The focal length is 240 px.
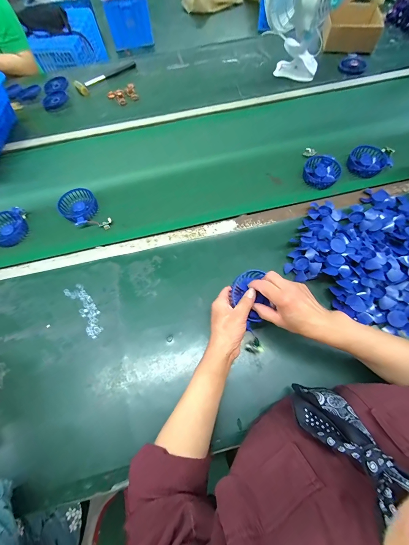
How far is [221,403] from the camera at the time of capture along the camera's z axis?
16.16 inches

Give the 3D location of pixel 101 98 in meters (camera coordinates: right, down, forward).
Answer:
(-0.348, -0.591, 0.798)

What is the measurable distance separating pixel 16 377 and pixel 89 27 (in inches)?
71.00

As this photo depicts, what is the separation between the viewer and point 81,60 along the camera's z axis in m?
1.191

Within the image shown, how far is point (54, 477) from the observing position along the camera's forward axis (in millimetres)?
370

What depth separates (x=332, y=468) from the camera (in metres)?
0.232

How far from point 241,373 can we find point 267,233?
30.9 centimetres

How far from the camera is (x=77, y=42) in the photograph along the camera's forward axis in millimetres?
1199

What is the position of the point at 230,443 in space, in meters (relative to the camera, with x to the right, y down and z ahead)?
(0.042, 0.278, 0.383)

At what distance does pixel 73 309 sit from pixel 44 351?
0.091 meters

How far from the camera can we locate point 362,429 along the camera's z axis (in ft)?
0.827

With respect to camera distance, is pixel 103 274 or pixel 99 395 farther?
pixel 103 274

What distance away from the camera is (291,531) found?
0.647 ft

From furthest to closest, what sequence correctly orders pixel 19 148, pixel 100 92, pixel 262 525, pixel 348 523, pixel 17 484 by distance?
pixel 100 92, pixel 19 148, pixel 17 484, pixel 262 525, pixel 348 523

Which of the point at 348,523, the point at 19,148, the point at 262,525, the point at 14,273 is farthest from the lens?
the point at 19,148

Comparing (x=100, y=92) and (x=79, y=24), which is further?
(x=79, y=24)

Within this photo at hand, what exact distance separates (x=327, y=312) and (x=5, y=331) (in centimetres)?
59.7

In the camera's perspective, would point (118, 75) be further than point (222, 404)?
Yes

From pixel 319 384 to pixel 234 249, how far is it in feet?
0.995

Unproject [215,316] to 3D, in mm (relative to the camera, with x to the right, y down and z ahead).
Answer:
(19, 73, 393)

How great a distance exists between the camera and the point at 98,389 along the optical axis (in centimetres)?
42.2

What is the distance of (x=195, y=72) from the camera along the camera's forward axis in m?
0.852

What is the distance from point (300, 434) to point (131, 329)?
1.077 feet
